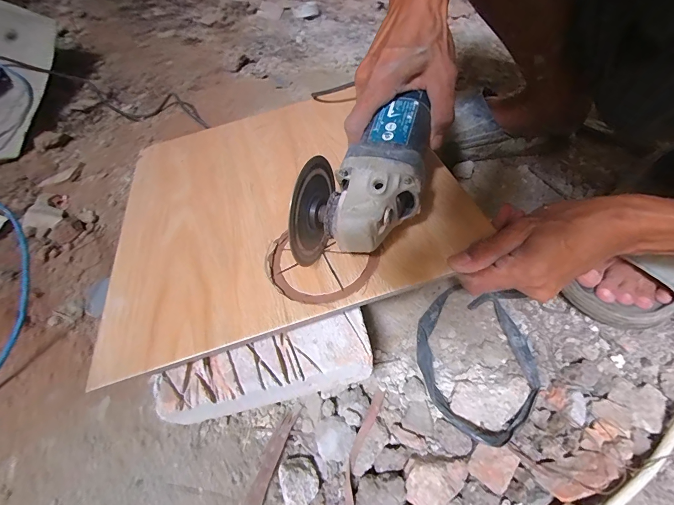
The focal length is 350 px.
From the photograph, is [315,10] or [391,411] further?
[315,10]

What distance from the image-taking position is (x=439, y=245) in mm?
340

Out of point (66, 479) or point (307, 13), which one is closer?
point (66, 479)

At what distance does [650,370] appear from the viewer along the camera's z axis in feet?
1.170

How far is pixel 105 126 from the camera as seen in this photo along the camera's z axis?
76.9cm

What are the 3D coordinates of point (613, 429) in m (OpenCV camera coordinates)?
(0.259, 0.165, 0.324)

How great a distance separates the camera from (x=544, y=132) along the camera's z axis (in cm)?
52.7

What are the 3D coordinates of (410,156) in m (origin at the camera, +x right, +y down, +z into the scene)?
(0.062, -0.080, 0.290)

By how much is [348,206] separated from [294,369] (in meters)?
0.154

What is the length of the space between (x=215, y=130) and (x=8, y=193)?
419 mm

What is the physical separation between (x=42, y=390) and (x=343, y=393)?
1.076 ft

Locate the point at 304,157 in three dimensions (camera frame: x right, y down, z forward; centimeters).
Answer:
(-4.3, -12.6, 46.3)

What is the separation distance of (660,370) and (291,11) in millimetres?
1123

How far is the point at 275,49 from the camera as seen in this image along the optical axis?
32.40 inches

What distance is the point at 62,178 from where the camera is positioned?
0.651 meters

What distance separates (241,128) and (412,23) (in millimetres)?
319

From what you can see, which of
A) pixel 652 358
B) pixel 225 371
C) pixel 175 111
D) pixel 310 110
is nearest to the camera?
pixel 225 371

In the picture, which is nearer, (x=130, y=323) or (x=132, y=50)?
(x=130, y=323)

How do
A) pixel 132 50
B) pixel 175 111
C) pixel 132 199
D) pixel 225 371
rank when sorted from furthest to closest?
1. pixel 132 50
2. pixel 175 111
3. pixel 132 199
4. pixel 225 371

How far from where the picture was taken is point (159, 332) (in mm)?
333

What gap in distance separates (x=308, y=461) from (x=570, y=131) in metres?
0.586

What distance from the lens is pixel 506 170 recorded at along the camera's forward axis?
527mm

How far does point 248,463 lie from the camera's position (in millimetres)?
348
